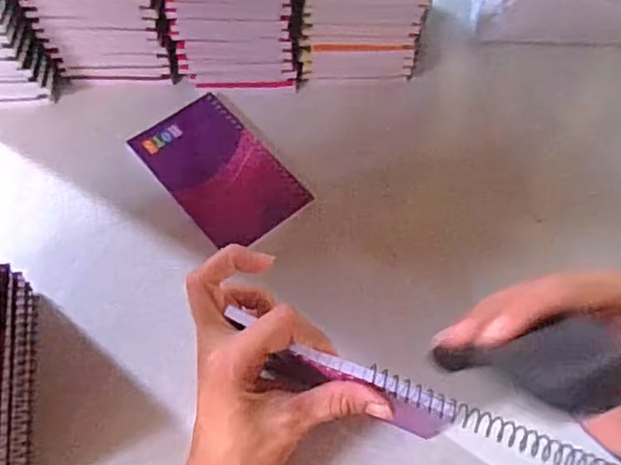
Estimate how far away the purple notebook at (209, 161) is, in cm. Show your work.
Opposite edges: (172, 114), (272, 230)
Real size ≈ 11.5 cm
Size in the image = √((272 − 172)² + (230 − 114)²) = 153 px
Focal length ≈ 610 px
Depth = focal length × real size ÷ size in the image = 610 × 11.5 ÷ 153 = 45.8 cm
